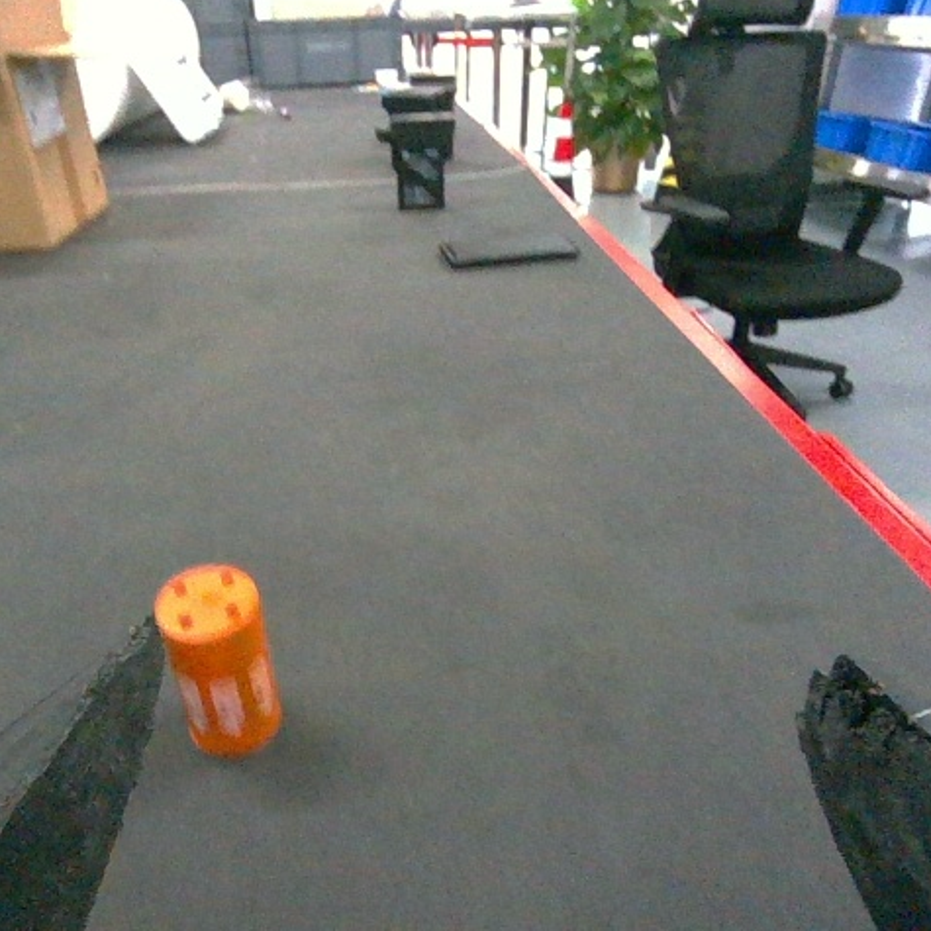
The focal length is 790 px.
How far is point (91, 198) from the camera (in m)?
1.233
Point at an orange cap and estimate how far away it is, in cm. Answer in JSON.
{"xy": [220, 663], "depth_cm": 33.4}
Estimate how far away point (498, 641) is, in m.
0.427
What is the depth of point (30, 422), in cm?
67.1
